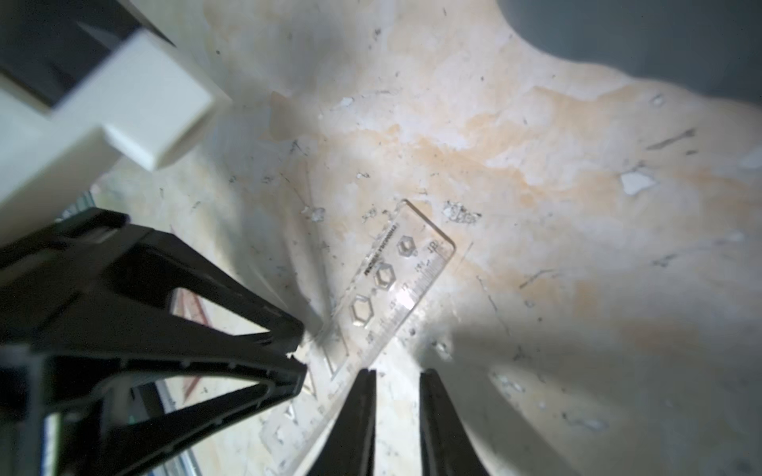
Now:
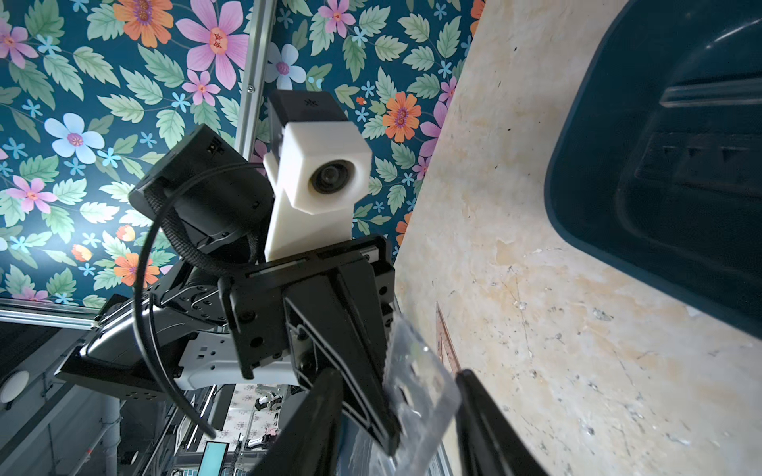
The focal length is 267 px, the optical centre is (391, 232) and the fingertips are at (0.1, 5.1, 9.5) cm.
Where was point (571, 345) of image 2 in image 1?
[402, 276]
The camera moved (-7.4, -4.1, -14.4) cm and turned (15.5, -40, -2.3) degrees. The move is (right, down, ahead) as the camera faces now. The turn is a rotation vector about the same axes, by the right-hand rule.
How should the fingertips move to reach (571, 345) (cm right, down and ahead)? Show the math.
In image 1: (402, 276)
Lens distortion: small
Corrected for the turn = (402, 276) rotated by (-15.5, 40, 2.3) degrees = (647, 398)
Disparity in x = 647 - 571 = 76 px
Pixels from centre = 647 - 391 = 256 px
Depth = (focal length * move right - pixels from centre * move ahead) / disparity = (267 * (-7.4) - 256 * (-14.4)) / 76 = (-1975.8 - (-3686.4)) / 76 = 1710.6 / 76 = 22.5 cm
Right of the camera ~ 15.1 cm
Down from the camera ~ 8.9 cm
From the fingertips = (right, down, depth) - fingertips = (15.1, 8.9, 22.5) - (0.1, 5.1, 9.5) = (15.0, 3.8, 13.0) cm
Between the fingers? no
